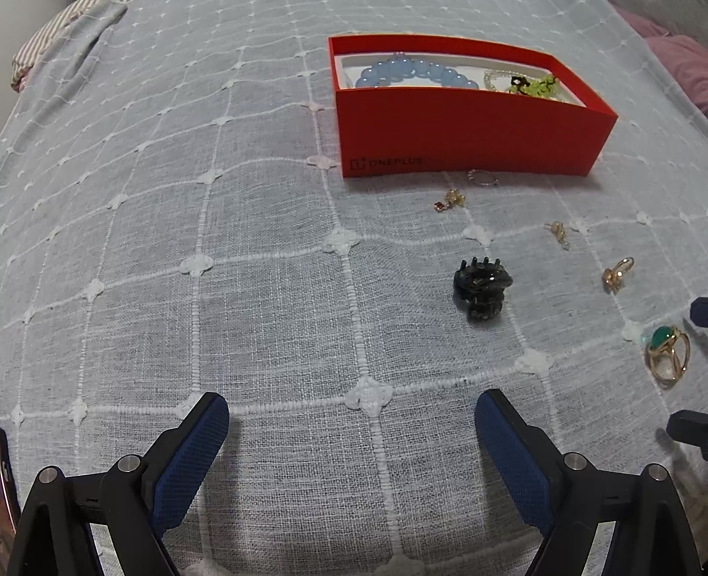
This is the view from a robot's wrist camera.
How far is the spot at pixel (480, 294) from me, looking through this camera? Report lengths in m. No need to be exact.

0.12 m

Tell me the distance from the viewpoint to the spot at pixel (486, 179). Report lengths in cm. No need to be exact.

17 cm

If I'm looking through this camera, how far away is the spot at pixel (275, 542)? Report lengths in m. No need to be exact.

0.09 m

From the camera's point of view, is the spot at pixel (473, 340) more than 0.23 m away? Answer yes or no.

No

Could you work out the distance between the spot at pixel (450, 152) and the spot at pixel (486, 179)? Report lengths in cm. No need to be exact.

3 cm

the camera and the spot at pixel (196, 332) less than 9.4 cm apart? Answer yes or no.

No

